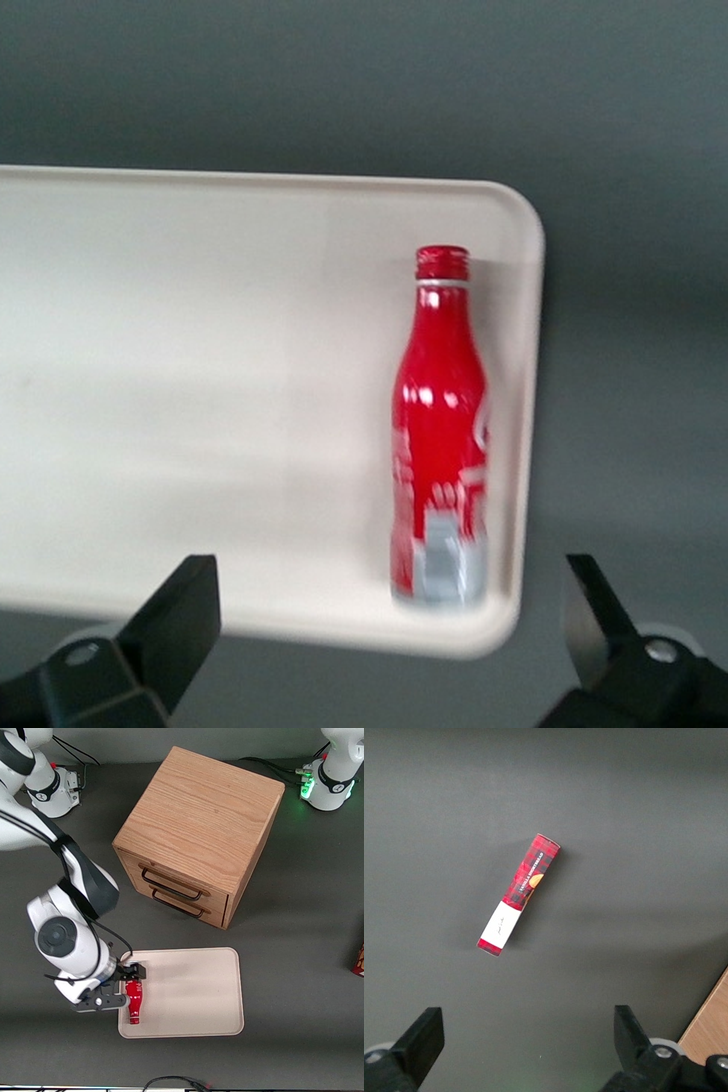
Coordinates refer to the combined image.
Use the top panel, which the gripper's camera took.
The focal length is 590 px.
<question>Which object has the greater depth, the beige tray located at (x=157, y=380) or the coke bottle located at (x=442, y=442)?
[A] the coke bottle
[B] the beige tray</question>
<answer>B</answer>
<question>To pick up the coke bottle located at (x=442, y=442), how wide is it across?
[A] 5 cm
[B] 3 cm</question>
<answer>A</answer>
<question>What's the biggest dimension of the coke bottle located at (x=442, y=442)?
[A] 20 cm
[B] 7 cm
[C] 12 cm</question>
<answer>A</answer>
